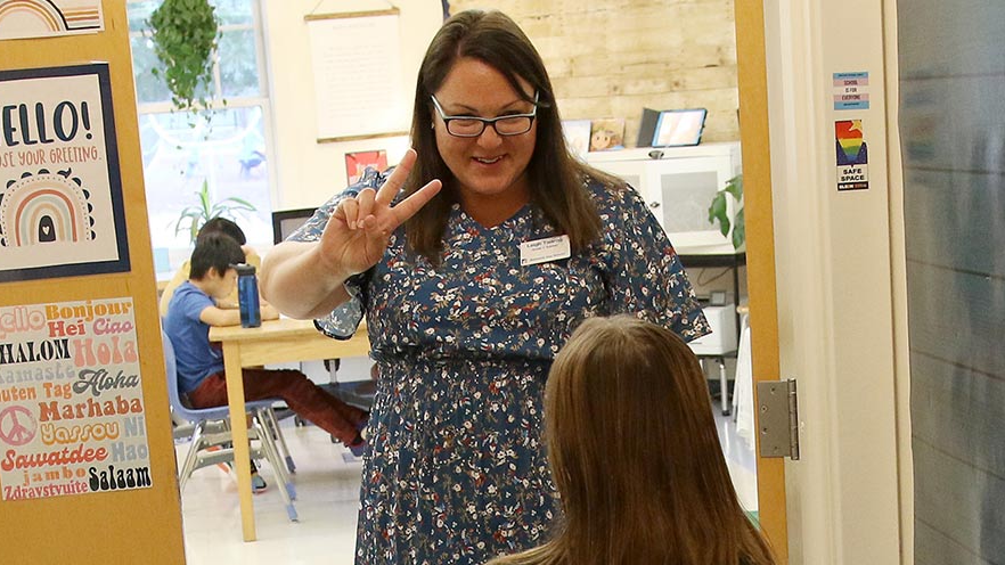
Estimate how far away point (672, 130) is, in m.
7.699
